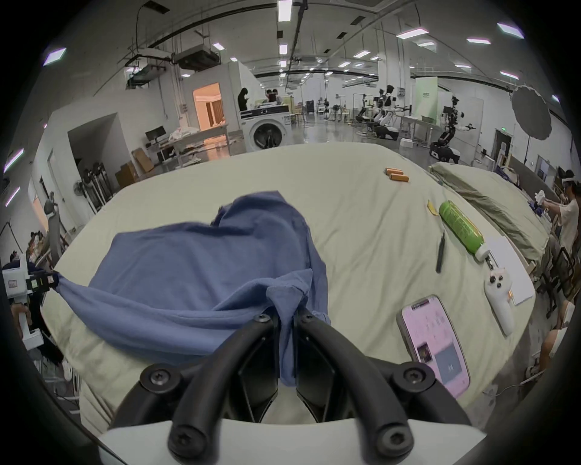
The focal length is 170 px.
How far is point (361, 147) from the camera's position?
851 mm

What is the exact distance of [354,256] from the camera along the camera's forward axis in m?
0.289

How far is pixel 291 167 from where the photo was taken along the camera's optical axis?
0.645 meters

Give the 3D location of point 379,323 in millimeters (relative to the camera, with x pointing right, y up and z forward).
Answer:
(122, -124, 194)

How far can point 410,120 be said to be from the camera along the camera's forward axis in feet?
10.621

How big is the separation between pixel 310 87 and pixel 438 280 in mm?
8564

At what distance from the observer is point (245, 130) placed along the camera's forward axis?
5.887ft

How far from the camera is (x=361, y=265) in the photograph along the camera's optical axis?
27.1cm

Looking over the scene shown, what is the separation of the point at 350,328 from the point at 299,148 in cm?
89.5

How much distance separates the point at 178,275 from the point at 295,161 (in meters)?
0.622

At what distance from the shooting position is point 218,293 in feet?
0.834

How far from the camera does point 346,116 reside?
6.560m

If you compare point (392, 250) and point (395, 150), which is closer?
point (392, 250)

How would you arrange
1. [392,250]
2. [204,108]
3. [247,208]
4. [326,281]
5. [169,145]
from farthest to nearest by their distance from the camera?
[204,108] > [169,145] > [247,208] > [392,250] > [326,281]

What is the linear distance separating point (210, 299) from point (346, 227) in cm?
29.3

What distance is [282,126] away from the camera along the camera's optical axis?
1807 mm

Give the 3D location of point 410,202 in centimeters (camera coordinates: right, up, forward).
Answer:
(33.7, 8.7, 40.3)

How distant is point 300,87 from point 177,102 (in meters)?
5.127

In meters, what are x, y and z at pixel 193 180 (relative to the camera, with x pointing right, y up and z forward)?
(-0.455, 0.245, 0.696)

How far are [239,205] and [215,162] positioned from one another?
0.714 m

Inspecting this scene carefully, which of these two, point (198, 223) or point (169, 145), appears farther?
point (169, 145)

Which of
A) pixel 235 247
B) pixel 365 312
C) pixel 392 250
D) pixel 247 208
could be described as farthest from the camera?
pixel 247 208

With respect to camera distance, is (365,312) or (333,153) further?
(333,153)
